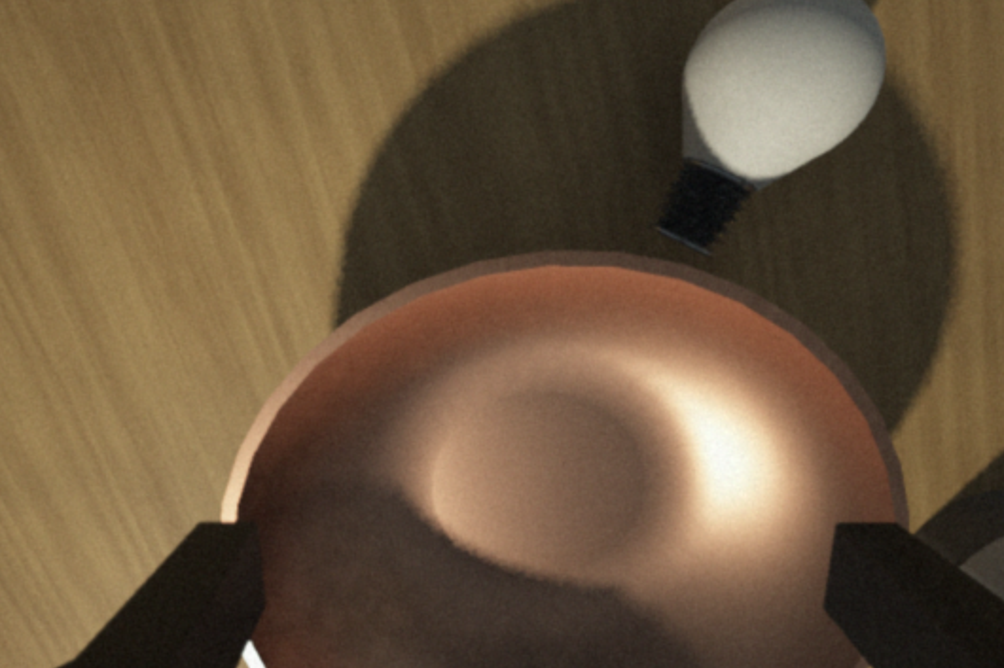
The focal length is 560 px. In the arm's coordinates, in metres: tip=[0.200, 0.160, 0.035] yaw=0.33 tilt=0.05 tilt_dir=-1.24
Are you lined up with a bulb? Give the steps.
Bulb: at (768, 99)
Spot straight below the gripper: (505, 361)
Offset right in the picture ≈ 0.046 m
Offset up in the picture ≈ 0.063 m
Picture right, in the arm's axes = (cos(yaw), sin(yaw)) = (cos(0.33), sin(0.33)) = (0.946, 0.324)
Picture up, in the arm's axes = (-sin(yaw), cos(yaw)) = (-0.324, 0.946)
Move = offset right × picture right + offset up × picture up = 0.046 × (0.946, 0.324) + 0.063 × (-0.324, 0.946) = (0.023, 0.075) m
Target = tip + move = (0.200, 0.160) + (0.023, 0.075) = (0.223, 0.235) m
Distance to move = √(0.023² + 0.075²) = 0.078 m
Lined up (within 0.02 m)? 0.078 ≥ 0.02, so no
